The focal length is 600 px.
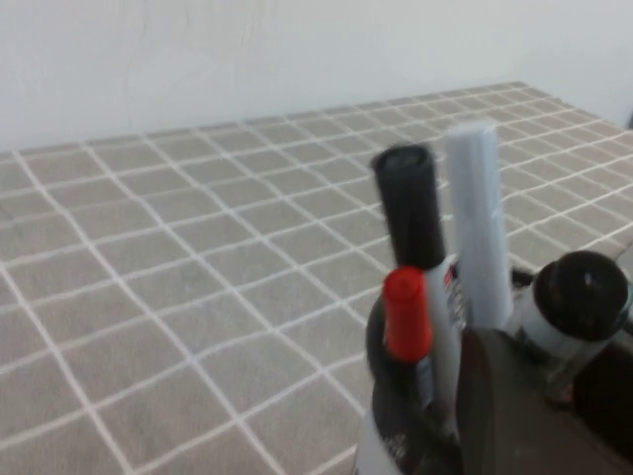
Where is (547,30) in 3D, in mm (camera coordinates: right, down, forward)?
(315, -289, 806)

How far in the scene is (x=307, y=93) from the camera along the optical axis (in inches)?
23.44

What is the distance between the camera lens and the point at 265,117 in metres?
0.571

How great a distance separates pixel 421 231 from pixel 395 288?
0.069 ft

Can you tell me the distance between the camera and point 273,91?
568 millimetres

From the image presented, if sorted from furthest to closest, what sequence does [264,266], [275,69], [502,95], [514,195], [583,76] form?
[583,76] → [502,95] → [275,69] → [514,195] → [264,266]

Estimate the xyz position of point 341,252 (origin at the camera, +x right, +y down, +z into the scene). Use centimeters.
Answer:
(2.0, 0.4, 38.3)

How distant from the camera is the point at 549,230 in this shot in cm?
45.1

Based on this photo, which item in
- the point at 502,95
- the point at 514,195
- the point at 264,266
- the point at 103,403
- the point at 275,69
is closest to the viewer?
the point at 103,403

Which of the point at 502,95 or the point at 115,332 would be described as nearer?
the point at 115,332

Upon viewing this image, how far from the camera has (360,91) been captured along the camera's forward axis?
0.642 metres

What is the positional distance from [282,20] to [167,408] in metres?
0.392

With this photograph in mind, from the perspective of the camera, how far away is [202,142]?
0.498m

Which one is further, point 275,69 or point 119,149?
point 275,69

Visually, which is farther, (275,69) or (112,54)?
(275,69)

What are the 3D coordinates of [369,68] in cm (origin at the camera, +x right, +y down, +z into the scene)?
(6.1, -18.7, 63.3)

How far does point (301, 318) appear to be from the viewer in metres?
0.320

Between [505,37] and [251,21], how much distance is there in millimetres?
385

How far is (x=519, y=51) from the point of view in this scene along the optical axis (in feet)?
2.595

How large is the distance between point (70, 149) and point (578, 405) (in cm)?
42.8

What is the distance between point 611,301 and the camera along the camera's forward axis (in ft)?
0.341

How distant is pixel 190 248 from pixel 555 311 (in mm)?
283

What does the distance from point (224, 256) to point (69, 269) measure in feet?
0.280
